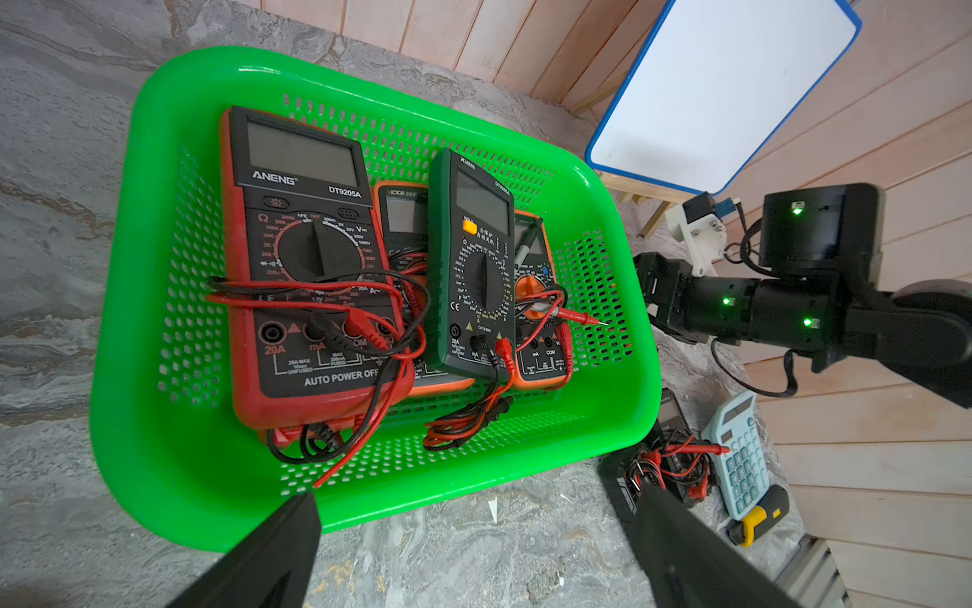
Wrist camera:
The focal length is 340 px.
I want to know how far the bright green basket at <157, 474> is from the camera. Give it in mm. Reply in plain English.
I'd say 139 millimeters.
Left/right offset of the bright green basket at <157, 474> with respect to the end effector in mm? Reply in plain English.
Estimate: 131 millimeters to the left.
